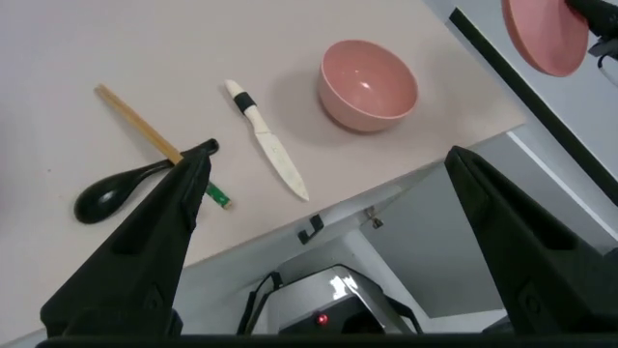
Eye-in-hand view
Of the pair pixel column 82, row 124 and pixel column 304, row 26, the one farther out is pixel column 304, row 26.
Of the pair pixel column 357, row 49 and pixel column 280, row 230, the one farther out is pixel column 357, row 49.
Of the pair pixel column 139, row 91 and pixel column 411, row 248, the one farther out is pixel column 411, row 248.
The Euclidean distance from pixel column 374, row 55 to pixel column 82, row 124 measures 0.410 m.
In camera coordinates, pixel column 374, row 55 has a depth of 0.493 m.
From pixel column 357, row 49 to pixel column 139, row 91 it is 0.319 m.
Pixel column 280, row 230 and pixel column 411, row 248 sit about 0.738 m from each other.
